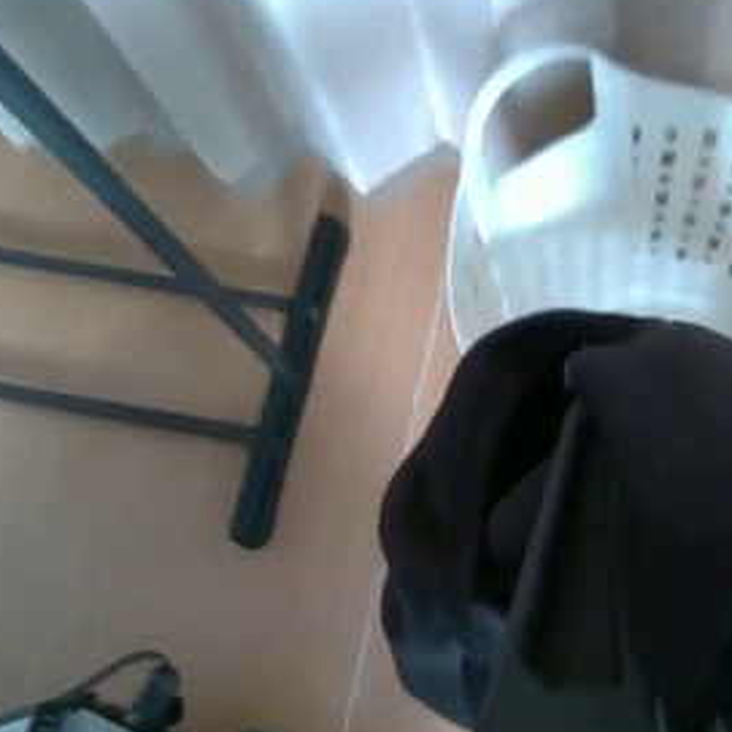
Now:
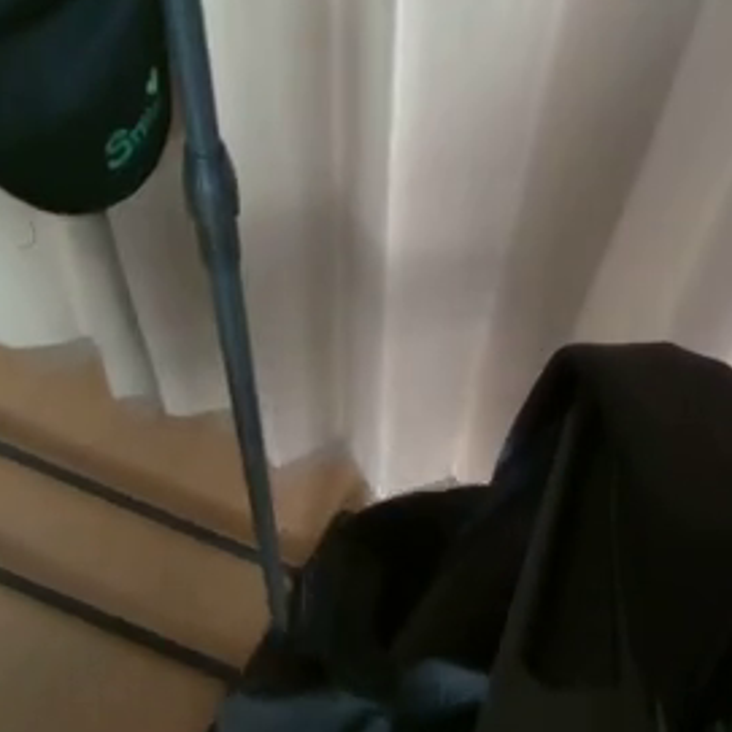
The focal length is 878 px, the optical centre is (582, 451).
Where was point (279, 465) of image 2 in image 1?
[233, 182]
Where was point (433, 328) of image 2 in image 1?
out of view
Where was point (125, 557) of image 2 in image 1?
[93, 331]
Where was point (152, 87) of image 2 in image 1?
out of view
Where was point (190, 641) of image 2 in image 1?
[191, 407]
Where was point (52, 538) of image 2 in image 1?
[9, 329]
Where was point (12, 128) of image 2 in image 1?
out of view
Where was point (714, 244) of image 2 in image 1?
out of view
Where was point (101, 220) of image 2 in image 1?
out of view
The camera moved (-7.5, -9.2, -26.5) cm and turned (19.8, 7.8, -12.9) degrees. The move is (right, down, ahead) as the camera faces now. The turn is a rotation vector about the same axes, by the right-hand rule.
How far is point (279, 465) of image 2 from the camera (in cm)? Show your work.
Match in image 1: (233, 182)
Lens distortion: small
Without the rotation = (233, 182) rotated by (-19.8, -7.8, 12.9) degrees = (149, 401)
Disparity in x = 149 - 279 = -130 px
Pixels from centre = 149 - 582 = -433 px
Depth = (focal length * move right - pixels from centre * move ahead) / disparity = (878 * (-7.5) - (-433) * (-26.5)) / (-130) = (-6585 - 11474.5) / (-130) = -18059.5 / (-130) = 138.9 cm
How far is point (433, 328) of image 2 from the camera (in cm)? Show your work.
Match in image 1: out of view, so can't triangulate
Depth by eye ≈ 107.1 cm
